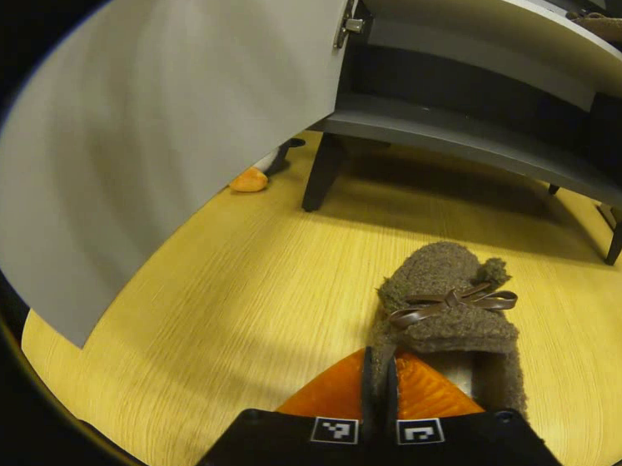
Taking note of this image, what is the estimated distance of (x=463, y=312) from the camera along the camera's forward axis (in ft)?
0.367

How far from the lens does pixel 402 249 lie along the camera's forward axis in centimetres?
26.4

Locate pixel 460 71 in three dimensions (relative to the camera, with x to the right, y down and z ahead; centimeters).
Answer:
(23.1, -32.5, 32.7)

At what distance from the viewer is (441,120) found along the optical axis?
0.255m

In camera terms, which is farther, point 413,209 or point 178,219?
point 413,209

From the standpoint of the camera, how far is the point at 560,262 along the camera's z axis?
0.747 ft

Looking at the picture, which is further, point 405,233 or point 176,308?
point 405,233

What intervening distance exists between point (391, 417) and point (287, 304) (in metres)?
0.150

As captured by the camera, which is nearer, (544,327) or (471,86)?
(544,327)

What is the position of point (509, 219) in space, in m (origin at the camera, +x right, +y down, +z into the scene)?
(0.282, -0.025, 0.306)

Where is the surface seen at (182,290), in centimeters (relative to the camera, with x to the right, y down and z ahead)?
(-12.2, 5.7, 22.1)

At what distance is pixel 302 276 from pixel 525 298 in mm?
224

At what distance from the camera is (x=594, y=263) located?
215 millimetres

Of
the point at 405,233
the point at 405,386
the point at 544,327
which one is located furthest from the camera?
the point at 405,233

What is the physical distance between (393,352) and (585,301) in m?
0.271

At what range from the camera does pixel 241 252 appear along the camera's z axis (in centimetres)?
26.2

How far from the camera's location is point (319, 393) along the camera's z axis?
0.302 ft

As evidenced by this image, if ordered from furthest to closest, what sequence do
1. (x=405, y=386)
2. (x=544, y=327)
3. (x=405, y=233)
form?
(x=405, y=233)
(x=544, y=327)
(x=405, y=386)

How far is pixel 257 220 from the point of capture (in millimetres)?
305

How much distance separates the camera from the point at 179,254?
0.853 feet

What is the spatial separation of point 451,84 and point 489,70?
0.078 meters

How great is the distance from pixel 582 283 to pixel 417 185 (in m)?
0.291

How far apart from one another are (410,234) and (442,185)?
16.3cm
